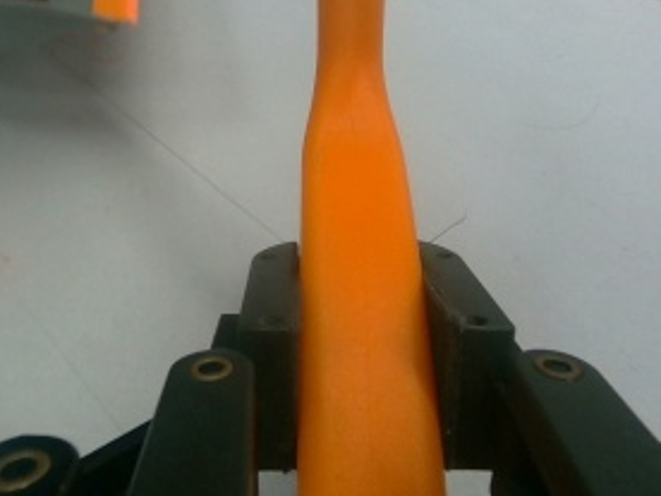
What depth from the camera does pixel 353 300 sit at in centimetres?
8.8

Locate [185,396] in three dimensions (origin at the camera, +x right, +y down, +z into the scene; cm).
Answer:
(-1.8, 1.9, 6.4)

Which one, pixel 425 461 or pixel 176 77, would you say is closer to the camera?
pixel 425 461

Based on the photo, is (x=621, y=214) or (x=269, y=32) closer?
(x=621, y=214)

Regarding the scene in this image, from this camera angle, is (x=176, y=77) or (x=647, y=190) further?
(x=176, y=77)

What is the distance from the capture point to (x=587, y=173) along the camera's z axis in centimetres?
24.6

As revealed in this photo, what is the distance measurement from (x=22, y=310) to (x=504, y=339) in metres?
0.185

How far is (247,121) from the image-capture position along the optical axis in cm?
26.1

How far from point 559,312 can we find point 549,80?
14.7 centimetres

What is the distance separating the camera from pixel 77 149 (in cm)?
24.6

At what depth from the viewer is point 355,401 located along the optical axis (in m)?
0.079

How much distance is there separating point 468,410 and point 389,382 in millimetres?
12

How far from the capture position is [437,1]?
33.4 cm

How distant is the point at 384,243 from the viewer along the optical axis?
9.5 centimetres

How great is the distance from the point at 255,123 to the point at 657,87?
0.215 meters

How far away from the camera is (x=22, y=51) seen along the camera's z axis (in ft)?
0.955

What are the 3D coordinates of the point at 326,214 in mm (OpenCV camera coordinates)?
(-1, -6, 100)
